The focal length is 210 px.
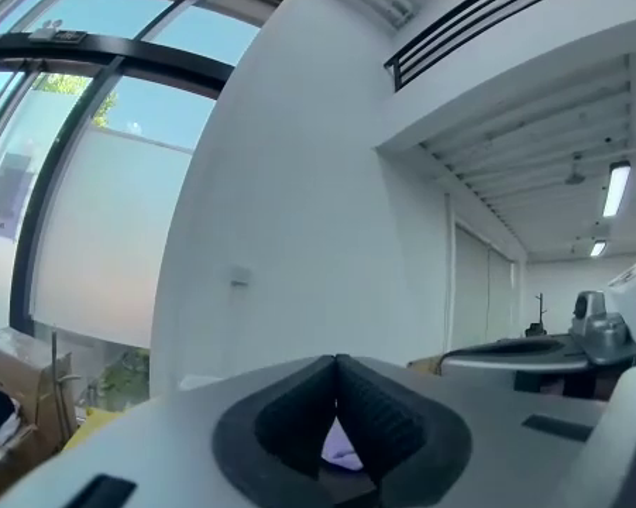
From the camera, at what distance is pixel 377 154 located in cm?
155.7

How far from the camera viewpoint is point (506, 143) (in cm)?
134.9

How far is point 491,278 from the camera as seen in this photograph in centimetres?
290.3

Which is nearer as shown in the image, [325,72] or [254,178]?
[254,178]

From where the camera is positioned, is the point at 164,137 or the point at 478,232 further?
the point at 478,232

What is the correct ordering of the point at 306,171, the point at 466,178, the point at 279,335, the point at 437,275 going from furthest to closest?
the point at 466,178 > the point at 437,275 > the point at 306,171 > the point at 279,335

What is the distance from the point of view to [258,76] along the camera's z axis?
43.70 inches

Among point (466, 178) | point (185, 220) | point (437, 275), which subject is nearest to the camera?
point (185, 220)

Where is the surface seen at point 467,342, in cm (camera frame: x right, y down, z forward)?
(190.2, 114.2, 224.9)

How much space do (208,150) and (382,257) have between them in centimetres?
126.4

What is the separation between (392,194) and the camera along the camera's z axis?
1.595 meters

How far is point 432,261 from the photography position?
1.796 m

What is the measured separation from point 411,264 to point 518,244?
385.9 cm

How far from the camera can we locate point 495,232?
111.73 inches

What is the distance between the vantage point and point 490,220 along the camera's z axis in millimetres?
2641

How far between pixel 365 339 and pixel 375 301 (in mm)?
262

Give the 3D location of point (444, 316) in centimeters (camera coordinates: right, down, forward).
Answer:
(123.2, 61.8, 182.9)

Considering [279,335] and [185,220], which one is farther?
[279,335]

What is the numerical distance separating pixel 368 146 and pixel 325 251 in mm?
949

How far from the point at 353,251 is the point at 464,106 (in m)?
1.189

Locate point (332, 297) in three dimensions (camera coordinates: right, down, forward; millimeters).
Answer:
(82, 253, 1224)

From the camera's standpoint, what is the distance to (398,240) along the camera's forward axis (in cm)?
156.3

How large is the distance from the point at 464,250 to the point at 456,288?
0.612 metres
